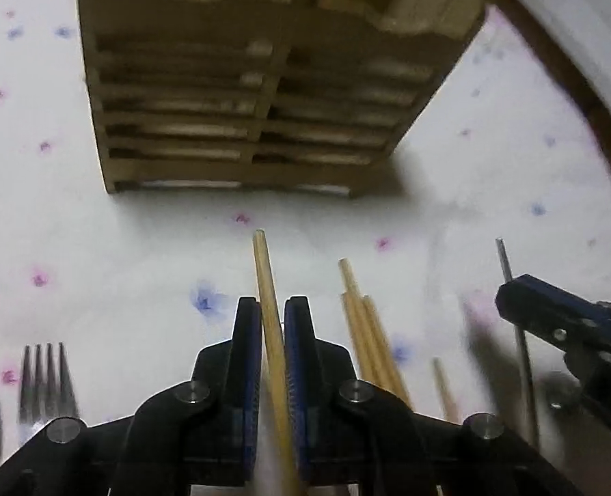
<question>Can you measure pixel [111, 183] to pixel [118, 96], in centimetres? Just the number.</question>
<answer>4.7</answer>
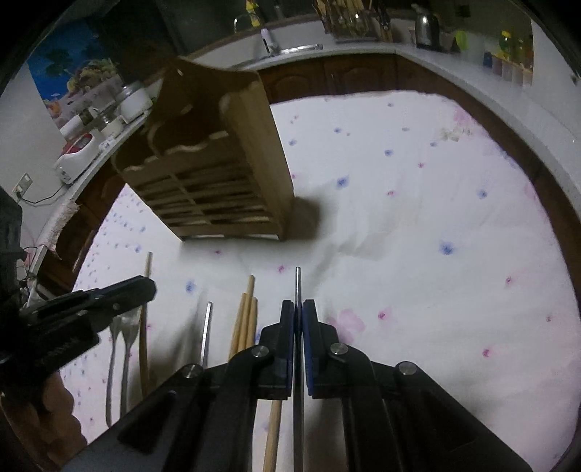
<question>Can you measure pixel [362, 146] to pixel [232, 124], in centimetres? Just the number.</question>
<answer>18.3</answer>
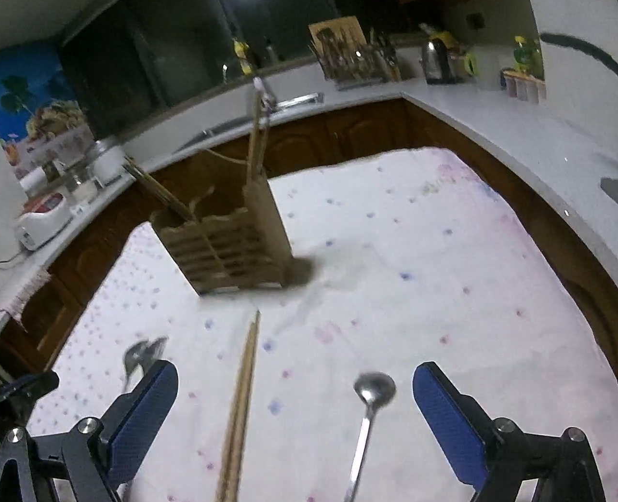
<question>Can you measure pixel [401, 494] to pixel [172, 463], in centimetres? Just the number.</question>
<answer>19.2</answer>
